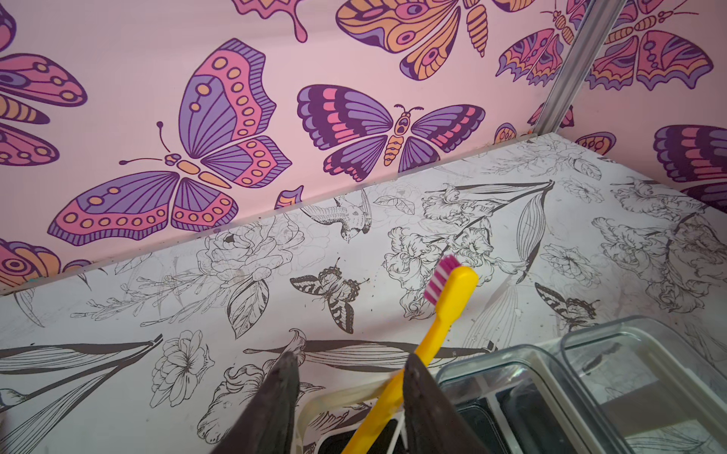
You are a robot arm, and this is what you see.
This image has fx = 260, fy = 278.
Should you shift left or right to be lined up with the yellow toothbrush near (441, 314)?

Right, as far as I can tell.

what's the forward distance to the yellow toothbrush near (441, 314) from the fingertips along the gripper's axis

Around 0.016 m forward.

